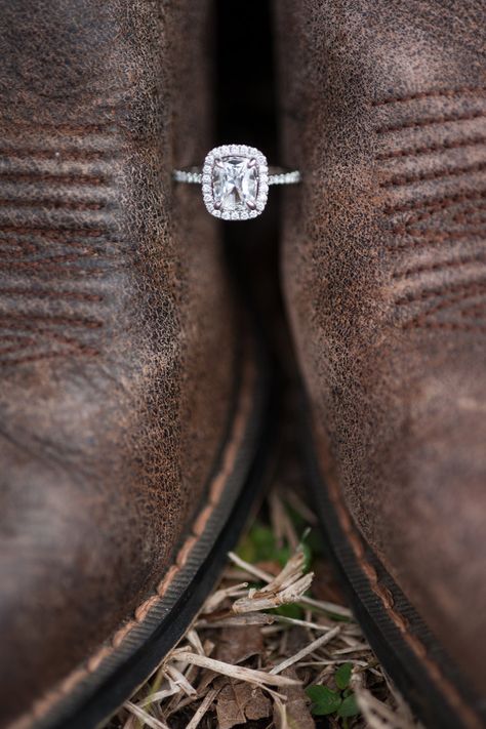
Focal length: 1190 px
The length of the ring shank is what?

2.0 cm

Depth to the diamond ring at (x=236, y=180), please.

18.0 cm

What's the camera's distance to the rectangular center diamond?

18.0 cm

